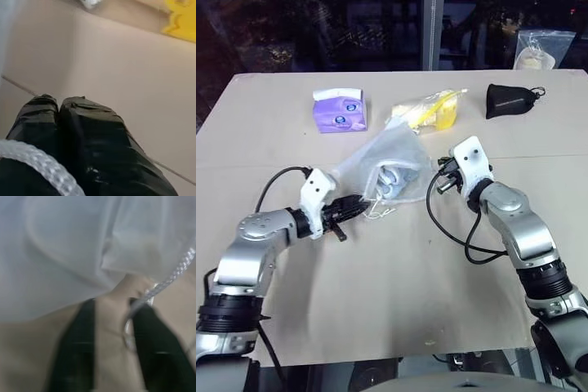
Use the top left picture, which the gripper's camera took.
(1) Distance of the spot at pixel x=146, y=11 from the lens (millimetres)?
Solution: 264 millimetres.
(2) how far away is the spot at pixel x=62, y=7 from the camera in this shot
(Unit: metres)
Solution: 0.261 metres.
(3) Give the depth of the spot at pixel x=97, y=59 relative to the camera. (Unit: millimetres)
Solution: 235 millimetres.
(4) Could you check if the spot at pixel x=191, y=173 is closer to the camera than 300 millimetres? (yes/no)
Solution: Yes.
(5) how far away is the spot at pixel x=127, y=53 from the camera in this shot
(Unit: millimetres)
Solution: 245 millimetres.
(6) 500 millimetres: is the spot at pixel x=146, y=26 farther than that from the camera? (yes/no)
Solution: No.
